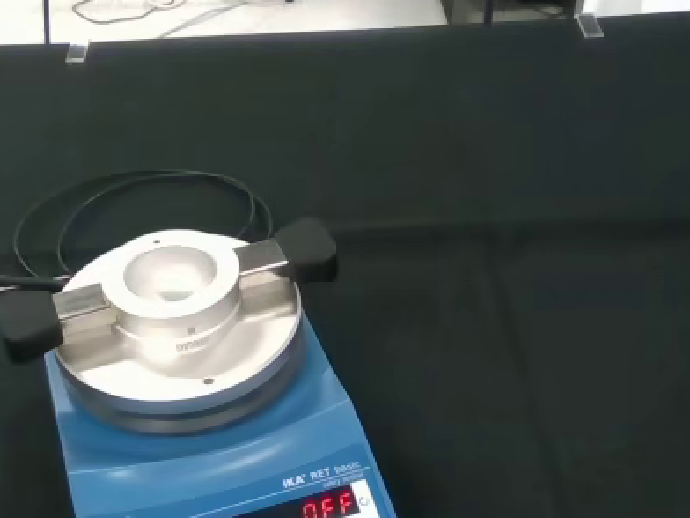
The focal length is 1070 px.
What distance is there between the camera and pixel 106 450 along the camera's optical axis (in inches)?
22.36

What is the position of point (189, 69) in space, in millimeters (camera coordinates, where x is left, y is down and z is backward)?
(145, -177, -1003)

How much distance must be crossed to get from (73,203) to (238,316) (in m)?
0.295

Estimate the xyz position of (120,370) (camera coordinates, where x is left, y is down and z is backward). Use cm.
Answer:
(12.1, 6.0, -57.4)

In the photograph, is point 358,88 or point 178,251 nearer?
point 178,251

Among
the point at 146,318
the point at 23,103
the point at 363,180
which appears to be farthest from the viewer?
the point at 23,103

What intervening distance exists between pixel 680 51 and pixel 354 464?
0.623m

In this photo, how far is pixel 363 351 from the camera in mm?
708

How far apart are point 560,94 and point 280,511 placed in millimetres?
546

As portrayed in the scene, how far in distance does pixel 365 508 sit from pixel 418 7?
8.199 feet

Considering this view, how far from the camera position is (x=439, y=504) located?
0.611 m

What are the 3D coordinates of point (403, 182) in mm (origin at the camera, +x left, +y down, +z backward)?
(-47, -61, -860)

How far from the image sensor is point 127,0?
294.6 centimetres

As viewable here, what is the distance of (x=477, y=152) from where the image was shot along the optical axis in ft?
2.931

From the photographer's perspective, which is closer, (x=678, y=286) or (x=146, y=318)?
(x=146, y=318)

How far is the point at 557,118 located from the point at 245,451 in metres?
0.488

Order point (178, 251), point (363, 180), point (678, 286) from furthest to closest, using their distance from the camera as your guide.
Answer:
point (363, 180)
point (678, 286)
point (178, 251)

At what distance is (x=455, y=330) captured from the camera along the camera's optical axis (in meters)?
0.725

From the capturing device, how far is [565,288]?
758mm

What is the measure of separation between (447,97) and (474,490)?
17.34 inches

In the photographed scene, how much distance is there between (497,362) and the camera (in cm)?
70.1

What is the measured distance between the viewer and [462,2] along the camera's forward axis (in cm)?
272.6

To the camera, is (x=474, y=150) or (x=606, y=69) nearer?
(x=474, y=150)
